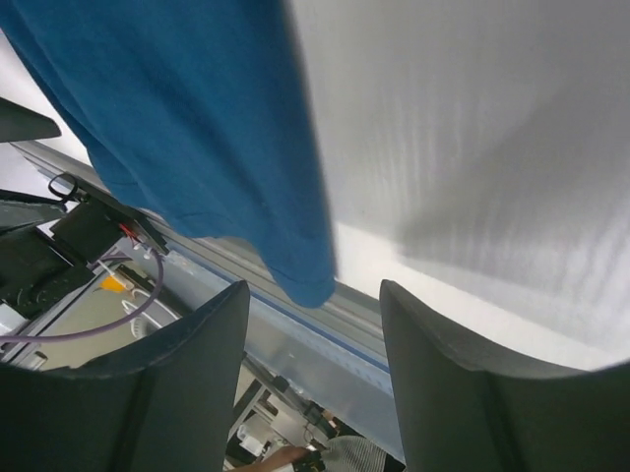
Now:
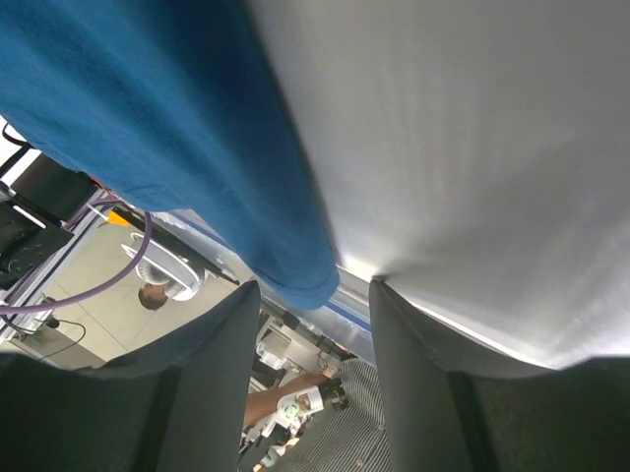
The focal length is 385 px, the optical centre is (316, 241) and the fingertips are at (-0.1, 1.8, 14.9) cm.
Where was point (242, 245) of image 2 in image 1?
[267, 251]
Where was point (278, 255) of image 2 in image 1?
[293, 251]
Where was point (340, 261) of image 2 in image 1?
[337, 270]
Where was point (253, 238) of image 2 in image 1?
[275, 242]
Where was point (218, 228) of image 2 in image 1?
[248, 242]
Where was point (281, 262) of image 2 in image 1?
[295, 257]
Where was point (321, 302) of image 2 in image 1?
[322, 299]
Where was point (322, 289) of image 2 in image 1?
[323, 285]
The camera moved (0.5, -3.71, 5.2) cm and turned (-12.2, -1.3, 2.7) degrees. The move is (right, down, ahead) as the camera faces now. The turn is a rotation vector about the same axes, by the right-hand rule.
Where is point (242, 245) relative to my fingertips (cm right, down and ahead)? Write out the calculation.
In image 1: (267, 251)
Lens distortion: small
Corrected for the turn = (267, 251) rotated by (12.2, 1.3, -2.7) degrees = (274, 170)
Parallax in y = 170 − 245 = -75 px
Pixels from centre = 170 − 241 = -71 px
Depth = (focal length × move down − pixels from centre × move ahead) / parallax = (385 × (-3.71) − (-71) × 5.2) / (-75) = (-1428.35 − (-369.2)) / (-75) = -1059.15 / (-75) = 14.1 cm
Right of the camera = (x − centre x) × depth / focal length = (242 − 316) × 14.1 / 385 = -2.7 cm
Down from the camera = (y − centre y) × depth / focal length = (245 − 241) × 14.1 / 385 = 0.1 cm
Offset = (right, down, depth) − fingertips = (-2.7, 0.1, 14.1) − (-0.1, 1.8, 14.9) = (-2.6, -1.7, -0.8) cm
Between the fingers? maybe
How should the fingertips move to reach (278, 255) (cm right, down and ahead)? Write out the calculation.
In image 1: (293, 251)
Lens distortion: small
Corrected for the turn = (293, 251) rotated by (12.2, 1.3, -2.7) degrees = (300, 169)
Parallax in y = 169 − 255 = -86 px
Pixels from centre = 169 − 241 = -72 px
Depth = (focal length × move down − pixels from centre × move ahead) / parallax = (385 × (-3.71) − (-72) × 5.2) / (-86) = (-1428.35 − (-374.4)) / (-86) = -1053.95 / (-86) = 12.3 cm
Right of the camera = (x − centre x) × depth / focal length = (278 − 316) × 12.3 / 385 = -1.2 cm
Down from the camera = (y − centre y) × depth / focal length = (255 − 241) × 12.3 / 385 = 0.4 cm
Offset = (right, down, depth) − fingertips = (-1.2, 0.4, 12.3) − (-0.1, 1.8, 14.9) = (-1.1, -1.4, -2.6) cm
Between the fingers? no
